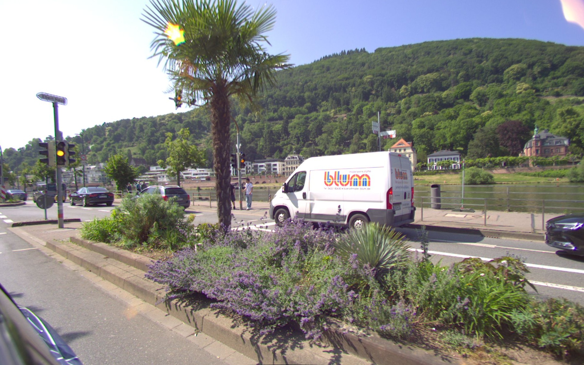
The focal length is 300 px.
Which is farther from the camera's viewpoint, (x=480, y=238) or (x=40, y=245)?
(x=480, y=238)

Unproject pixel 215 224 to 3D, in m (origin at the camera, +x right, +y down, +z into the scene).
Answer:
(-2.87, 1.65, 12.11)

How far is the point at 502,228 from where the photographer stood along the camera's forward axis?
9129 millimetres

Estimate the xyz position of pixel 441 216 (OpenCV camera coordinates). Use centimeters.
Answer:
(600, 134, 1185)

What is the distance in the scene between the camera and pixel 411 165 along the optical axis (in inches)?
386

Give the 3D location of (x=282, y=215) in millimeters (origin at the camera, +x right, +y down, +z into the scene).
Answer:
(-177, 1151, 10635)

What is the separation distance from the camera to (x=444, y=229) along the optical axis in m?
9.86

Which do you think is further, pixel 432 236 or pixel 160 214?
pixel 432 236

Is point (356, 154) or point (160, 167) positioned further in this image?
point (160, 167)

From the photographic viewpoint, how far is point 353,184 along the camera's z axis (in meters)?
8.97

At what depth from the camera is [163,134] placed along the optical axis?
84.5 feet

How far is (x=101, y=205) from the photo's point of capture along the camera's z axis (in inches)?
919

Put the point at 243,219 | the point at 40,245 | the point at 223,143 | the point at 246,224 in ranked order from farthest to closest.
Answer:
1. the point at 243,219
2. the point at 246,224
3. the point at 40,245
4. the point at 223,143

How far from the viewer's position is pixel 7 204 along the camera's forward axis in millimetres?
24372

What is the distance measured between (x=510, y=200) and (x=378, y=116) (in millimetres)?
6792

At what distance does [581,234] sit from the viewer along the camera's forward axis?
5870mm

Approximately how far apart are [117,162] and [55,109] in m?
23.8

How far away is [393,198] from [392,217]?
490 mm

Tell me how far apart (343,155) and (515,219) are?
6781 millimetres

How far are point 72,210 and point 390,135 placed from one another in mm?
20886

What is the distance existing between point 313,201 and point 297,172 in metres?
1.15

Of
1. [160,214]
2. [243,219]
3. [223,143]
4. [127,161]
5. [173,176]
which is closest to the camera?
[223,143]

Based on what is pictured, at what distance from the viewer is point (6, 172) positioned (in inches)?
2426
